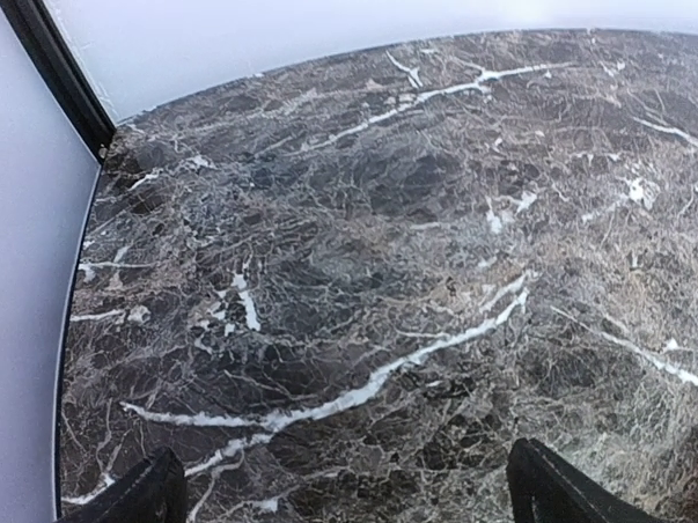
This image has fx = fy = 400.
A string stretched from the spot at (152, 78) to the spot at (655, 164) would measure 46.9 cm.
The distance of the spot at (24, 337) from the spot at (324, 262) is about 22.4 cm.
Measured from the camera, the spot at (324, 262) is 22.1 cm away.
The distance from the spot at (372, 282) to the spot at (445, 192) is 7.7 cm.
